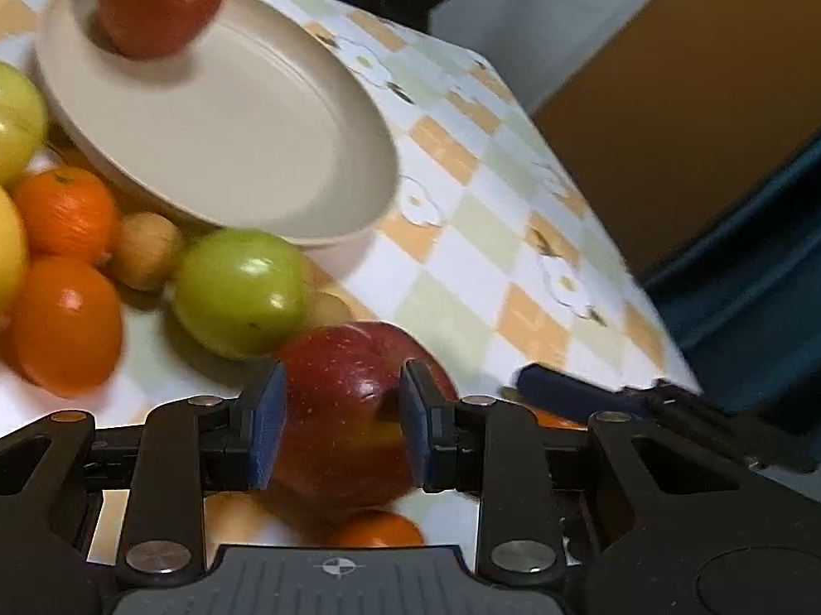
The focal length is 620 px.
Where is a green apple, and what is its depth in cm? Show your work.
Position in the image: (242, 293)
Endpoints: (173, 273), (308, 314)
Span in the image = √((308 - 173)² + (314 - 273)²) = 141 px
Real span ≈ 4.7 cm
Depth = focal length · real span / span in the image = 620 · 4.7 / 141 = 20.7 cm
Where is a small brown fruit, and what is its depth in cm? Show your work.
Position in the image: (145, 248)
Endpoints: (115, 241), (176, 265)
Span in the image = √((176 - 115)² + (265 - 241)²) = 66 px
Real span ≈ 2.2 cm
Depth = focal length · real span / span in the image = 620 · 2.2 / 66 = 20.7 cm
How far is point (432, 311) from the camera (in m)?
0.31
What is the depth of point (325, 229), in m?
0.27
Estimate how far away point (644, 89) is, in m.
0.80
